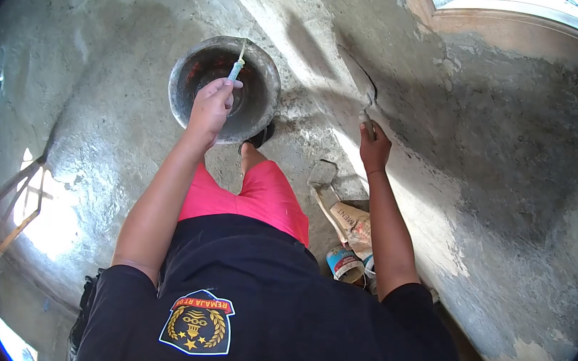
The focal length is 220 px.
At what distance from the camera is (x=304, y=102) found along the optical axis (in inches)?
45.50

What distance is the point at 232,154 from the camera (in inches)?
49.06

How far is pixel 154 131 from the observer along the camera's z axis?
1037 millimetres

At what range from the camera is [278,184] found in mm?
709

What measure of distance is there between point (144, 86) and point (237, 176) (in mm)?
776

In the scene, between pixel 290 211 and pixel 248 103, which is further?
pixel 248 103

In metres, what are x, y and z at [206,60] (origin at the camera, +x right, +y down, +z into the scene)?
(-0.234, -0.335, 0.518)

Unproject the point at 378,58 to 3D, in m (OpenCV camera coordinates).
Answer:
(0.185, -0.251, 0.376)

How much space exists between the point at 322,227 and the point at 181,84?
1.475 metres

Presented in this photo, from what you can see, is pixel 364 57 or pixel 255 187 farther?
pixel 255 187

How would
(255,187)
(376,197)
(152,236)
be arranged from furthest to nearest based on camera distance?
(255,187) > (376,197) > (152,236)

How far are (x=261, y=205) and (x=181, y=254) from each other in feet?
0.883

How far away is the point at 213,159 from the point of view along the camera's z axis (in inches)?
47.88

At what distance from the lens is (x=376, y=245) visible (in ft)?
1.422

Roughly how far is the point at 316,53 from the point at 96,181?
1.432 meters

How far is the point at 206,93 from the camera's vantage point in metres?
0.319

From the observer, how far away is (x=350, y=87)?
61.8cm

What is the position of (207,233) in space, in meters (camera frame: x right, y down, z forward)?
(-0.156, 0.103, 0.393)

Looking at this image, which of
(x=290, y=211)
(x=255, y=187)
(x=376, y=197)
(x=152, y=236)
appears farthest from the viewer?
(x=255, y=187)

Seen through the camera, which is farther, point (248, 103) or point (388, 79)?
point (248, 103)

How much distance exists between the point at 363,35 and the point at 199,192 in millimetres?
552

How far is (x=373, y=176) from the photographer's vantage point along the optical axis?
1.629 ft

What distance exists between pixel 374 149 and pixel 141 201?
1.651ft
